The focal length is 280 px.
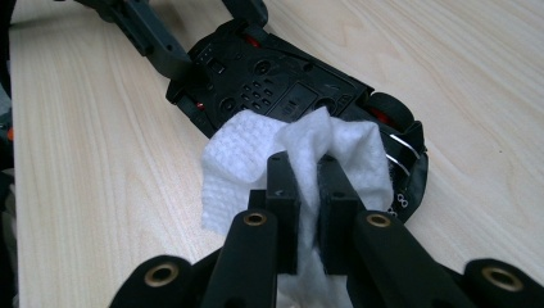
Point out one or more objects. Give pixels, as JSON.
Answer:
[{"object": "soft white wipe", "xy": [257, 154]}]

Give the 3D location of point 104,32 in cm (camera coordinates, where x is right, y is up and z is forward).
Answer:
(-14.6, 10.6, 24.2)

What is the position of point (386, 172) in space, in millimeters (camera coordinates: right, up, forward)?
(38, -6, 92)

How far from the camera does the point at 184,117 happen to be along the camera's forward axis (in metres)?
0.184

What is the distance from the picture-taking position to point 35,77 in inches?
8.80

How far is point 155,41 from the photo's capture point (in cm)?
13.5

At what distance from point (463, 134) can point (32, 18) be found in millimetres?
375

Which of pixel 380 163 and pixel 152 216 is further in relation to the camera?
pixel 152 216

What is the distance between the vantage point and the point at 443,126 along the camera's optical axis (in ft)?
0.513

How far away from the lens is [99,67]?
22.0cm

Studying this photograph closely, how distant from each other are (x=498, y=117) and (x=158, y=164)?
19.7 centimetres

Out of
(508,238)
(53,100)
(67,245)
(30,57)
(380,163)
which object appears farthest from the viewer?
(30,57)

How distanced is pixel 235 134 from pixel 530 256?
137 millimetres

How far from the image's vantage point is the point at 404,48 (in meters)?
0.188

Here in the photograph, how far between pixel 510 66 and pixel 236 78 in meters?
0.166

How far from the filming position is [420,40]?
19.0 cm

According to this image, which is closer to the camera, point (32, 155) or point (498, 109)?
point (498, 109)

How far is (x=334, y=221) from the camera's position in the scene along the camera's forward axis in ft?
0.238
